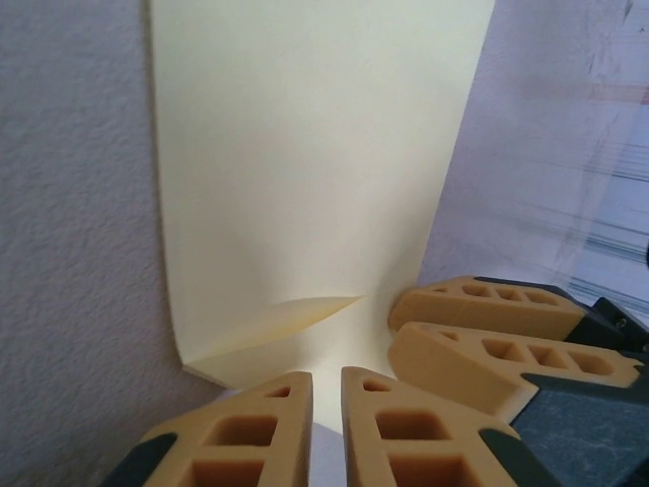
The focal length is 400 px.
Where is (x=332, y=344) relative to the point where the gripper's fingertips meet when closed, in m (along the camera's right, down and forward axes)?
(0.003, -0.002, 0.031)

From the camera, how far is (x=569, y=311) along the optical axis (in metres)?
0.137

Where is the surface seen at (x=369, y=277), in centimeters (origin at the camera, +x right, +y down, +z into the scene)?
(1.6, 1.2, 12.8)

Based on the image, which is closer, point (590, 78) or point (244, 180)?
point (244, 180)

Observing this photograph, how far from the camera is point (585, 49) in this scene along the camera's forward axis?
0.237m

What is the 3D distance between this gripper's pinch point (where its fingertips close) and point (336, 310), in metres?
0.029

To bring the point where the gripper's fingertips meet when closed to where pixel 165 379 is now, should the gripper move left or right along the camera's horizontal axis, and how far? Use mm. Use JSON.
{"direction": "left", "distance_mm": 32}

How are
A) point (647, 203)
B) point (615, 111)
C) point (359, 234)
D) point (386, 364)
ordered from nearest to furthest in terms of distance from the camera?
point (359, 234) → point (386, 364) → point (615, 111) → point (647, 203)

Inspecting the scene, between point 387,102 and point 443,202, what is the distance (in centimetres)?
6.0

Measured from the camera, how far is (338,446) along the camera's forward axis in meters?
0.151

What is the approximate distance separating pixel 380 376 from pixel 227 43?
0.232 ft

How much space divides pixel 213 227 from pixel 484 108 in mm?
125

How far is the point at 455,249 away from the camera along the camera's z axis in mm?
178

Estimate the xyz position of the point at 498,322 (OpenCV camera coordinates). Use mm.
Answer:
(63, 29, 139)

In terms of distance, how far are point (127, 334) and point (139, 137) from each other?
34 mm

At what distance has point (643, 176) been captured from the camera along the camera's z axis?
561 mm

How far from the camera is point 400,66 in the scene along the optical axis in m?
0.104

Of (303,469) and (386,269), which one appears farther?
(386,269)

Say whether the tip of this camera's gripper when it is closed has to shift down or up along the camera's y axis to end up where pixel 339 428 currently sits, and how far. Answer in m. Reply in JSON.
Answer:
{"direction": "down", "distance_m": 0.035}

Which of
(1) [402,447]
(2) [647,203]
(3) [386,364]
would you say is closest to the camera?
(1) [402,447]

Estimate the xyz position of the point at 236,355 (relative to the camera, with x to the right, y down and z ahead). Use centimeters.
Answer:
(-2.0, 2.7, 9.3)

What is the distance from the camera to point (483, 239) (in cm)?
20.4

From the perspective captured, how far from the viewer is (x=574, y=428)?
9.6 centimetres

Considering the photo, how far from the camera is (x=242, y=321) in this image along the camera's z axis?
0.298ft

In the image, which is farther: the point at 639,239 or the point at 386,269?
the point at 639,239

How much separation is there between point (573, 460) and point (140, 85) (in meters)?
0.127
